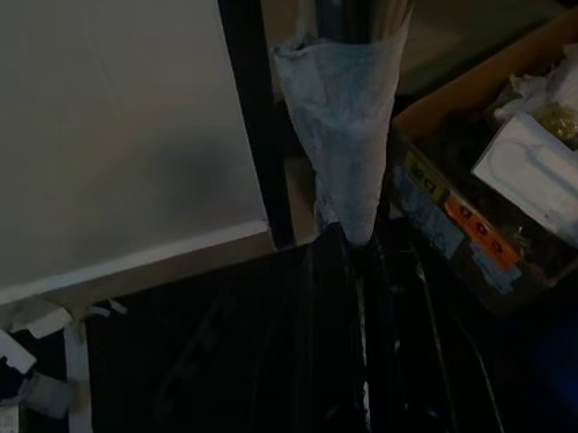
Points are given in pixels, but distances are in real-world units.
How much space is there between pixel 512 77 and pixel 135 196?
1.926 ft

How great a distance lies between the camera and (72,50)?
0.422 meters

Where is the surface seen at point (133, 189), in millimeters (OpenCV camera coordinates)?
(-170, -30, 604)

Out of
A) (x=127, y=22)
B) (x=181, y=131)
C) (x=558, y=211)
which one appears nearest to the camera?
(x=127, y=22)

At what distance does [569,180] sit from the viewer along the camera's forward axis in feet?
2.242

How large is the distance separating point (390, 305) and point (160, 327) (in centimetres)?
73.4

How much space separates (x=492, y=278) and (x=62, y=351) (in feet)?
1.923

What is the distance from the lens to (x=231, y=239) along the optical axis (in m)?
0.746

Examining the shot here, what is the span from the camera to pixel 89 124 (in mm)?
497

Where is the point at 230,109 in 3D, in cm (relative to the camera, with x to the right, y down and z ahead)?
(-5.7, -10.5, 53.3)

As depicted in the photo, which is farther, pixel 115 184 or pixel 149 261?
pixel 149 261

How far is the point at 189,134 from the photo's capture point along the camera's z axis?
0.549 m

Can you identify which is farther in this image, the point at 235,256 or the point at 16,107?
the point at 235,256

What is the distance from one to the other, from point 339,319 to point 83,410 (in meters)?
0.741

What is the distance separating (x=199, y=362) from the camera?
0.737m

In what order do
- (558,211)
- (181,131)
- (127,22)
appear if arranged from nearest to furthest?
(127,22), (181,131), (558,211)

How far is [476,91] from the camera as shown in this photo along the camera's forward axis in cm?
79.6

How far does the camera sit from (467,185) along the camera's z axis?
2.390 ft

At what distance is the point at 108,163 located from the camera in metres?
0.553

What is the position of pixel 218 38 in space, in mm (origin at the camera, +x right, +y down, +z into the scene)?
(-59, -150, 451)

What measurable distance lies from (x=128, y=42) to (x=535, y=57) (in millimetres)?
653

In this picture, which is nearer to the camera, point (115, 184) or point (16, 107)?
point (16, 107)

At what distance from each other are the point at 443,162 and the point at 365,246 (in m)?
0.690
